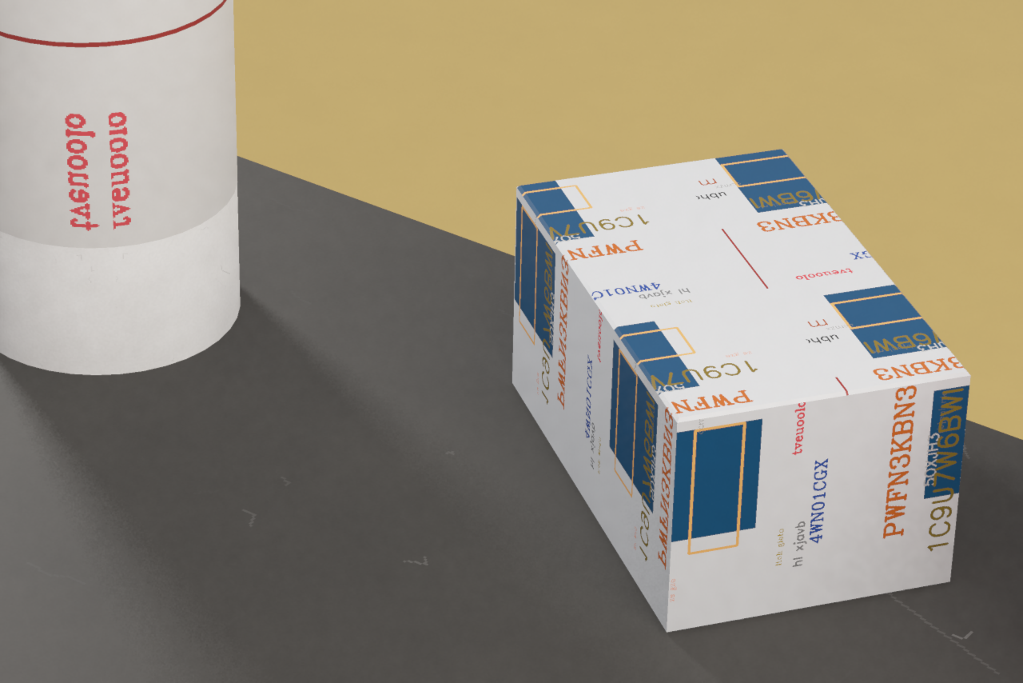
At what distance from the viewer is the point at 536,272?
3.064 ft

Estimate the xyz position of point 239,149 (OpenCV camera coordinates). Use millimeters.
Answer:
(-231, -162, 2999)

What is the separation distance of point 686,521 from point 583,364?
6.7 cm

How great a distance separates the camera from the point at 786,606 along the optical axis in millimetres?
881

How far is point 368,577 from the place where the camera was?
892 millimetres

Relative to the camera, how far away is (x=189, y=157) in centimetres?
95.1

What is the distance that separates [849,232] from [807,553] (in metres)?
0.094

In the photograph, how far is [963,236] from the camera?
2893 mm

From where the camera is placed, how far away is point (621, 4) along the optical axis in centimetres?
325.8

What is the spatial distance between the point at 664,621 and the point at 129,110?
19.9 cm

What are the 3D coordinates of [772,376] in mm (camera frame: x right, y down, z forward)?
(63, 8, 859)

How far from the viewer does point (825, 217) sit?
0.927 m

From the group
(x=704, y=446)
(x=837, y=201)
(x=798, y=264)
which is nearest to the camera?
(x=704, y=446)

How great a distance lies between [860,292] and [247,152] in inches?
83.83

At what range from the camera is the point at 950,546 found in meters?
0.888

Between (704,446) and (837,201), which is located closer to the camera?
(704,446)

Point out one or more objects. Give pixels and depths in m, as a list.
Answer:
- box (736, 388): 0.853 m

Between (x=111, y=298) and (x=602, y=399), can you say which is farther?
(x=111, y=298)
